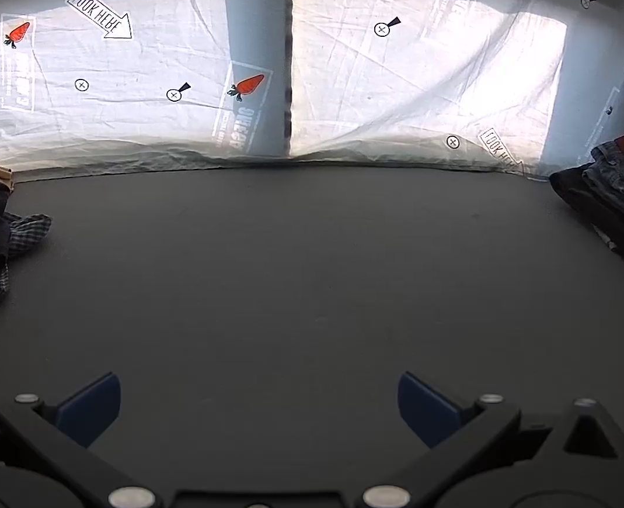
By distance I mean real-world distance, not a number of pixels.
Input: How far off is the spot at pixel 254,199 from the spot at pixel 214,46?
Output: 11.6 inches
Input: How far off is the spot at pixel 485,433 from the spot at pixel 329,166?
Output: 32.3 inches
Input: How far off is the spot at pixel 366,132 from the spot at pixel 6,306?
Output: 28.1 inches
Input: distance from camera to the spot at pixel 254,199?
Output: 29.3 inches
